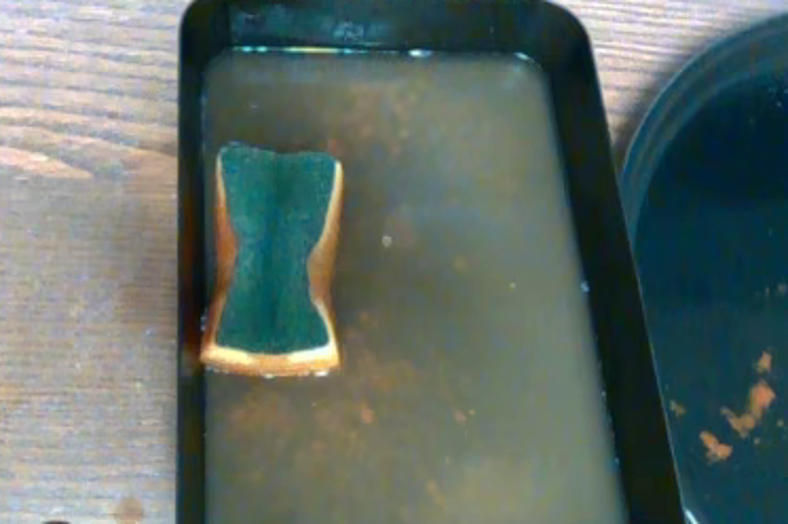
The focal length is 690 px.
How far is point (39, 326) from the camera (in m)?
0.285
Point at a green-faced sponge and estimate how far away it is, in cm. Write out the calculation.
Pixel: (282, 189)
Opposite edges: (268, 376), (286, 154)
Size in pixels = sqrt((286 - 268)**2 + (376 - 154)**2) = 223 px
Physical size ~ 9.2 cm
Depth = focal length * physical size / size in pixels = 690 * 9.2 / 223 = 28.5 cm
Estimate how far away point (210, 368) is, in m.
0.282
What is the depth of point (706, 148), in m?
0.346
